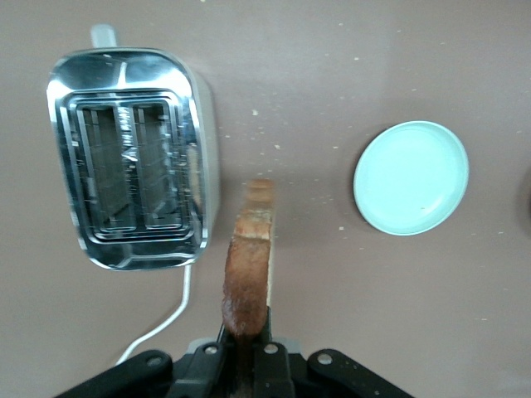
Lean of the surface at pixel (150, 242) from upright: 87 deg
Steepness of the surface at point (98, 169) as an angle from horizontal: 78 deg
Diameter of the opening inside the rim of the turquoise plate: 0.19 m
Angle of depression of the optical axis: 75 deg
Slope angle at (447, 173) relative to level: 14 deg
